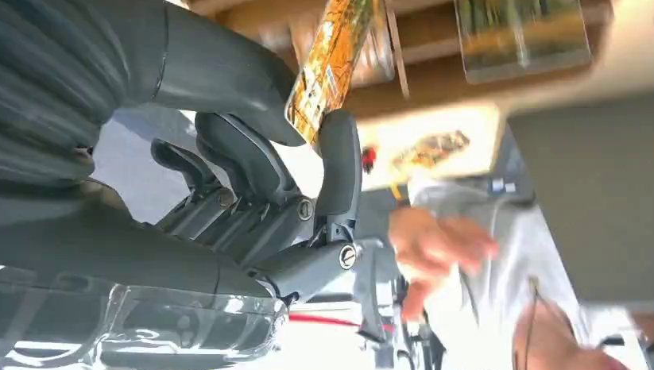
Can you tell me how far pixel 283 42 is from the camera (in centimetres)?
21.1

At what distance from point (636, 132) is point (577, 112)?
0.059m

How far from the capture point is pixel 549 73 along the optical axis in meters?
0.170

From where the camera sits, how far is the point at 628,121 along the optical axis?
1.222 feet

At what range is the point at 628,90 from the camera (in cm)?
38.8

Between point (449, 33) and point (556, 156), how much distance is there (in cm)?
27.0

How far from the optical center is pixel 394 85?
207 millimetres

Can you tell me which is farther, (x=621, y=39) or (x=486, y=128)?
(x=486, y=128)

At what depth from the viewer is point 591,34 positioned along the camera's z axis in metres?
0.171

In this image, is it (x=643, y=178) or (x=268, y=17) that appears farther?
(x=643, y=178)

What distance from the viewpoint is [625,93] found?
0.392m

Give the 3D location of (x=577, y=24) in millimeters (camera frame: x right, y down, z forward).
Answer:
(116, -75, 158)

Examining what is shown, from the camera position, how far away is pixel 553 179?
0.352m

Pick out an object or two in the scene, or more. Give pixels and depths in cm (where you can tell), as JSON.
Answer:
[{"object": "card", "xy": [328, 65]}, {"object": "box", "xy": [525, 35], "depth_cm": 16.4}]

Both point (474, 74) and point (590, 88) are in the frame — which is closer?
point (474, 74)

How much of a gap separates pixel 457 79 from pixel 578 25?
5.8 centimetres

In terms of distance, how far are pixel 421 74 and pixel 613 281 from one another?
0.250 meters

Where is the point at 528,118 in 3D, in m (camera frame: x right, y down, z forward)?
(0.245, -0.080, 0.413)
